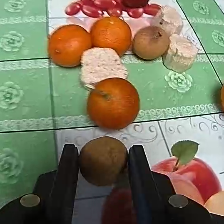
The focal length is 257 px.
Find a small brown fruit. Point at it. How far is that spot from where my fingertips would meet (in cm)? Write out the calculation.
Where the fingertips would meet: pixel (101, 159), depth ≈ 13.1 cm
Small brown fruit: pixel (103, 166), depth ≈ 11.4 cm
Ahead = object depth - fingertip depth = 11.4 - 13.1 = -1.7 cm
Right of the fingertips ≈ 0.1 cm
Down from the fingertips ≈ -0.1 cm
Total distance = √(ahead² + right² + down²) = √((-1.7)² + 0.1² + (-0.1)²) = 1.7 cm
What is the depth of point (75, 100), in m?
0.17
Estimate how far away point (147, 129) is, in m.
0.16
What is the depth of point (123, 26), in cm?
18.4
